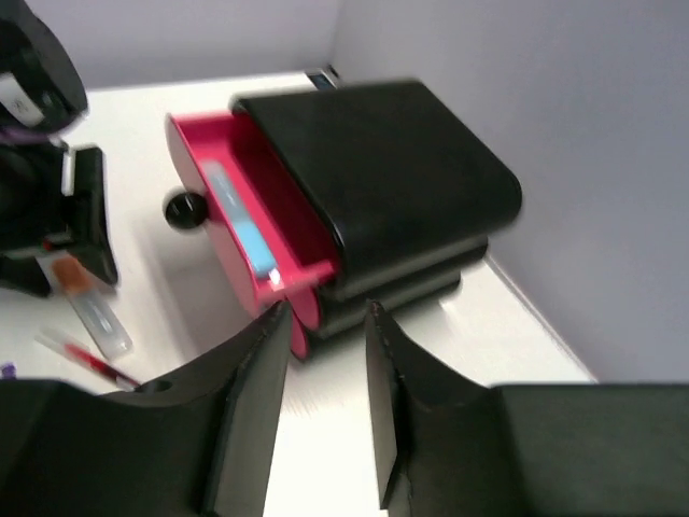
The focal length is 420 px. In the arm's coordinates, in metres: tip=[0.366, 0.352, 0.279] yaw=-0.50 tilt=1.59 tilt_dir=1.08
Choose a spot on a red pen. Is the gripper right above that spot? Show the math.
Red pen: pixel (60, 344)
Where the gripper would land: (255, 482)
Gap right in the image ≈ -0.184 m
Gap up in the image ≈ 0.097 m
Image right, in the arm's axes = (cos(yaw), sin(yaw)) = (cos(-0.50), sin(-0.50)) = (0.878, -0.479)
Image up, in the arm's axes = (-sin(yaw), cos(yaw)) = (0.479, 0.878)
Move = gap right × image right + gap up × image up = -0.184 × (0.878, -0.479) + 0.097 × (0.479, 0.878) = (-0.115, 0.173) m
Target = tip + move = (0.366, 0.352) + (-0.115, 0.173) = (0.251, 0.525) m
Distance to move = √((-0.115)² + 0.173²) = 0.208 m
Lined up (within 0.02 m)? 0.208 ≥ 0.02, so no
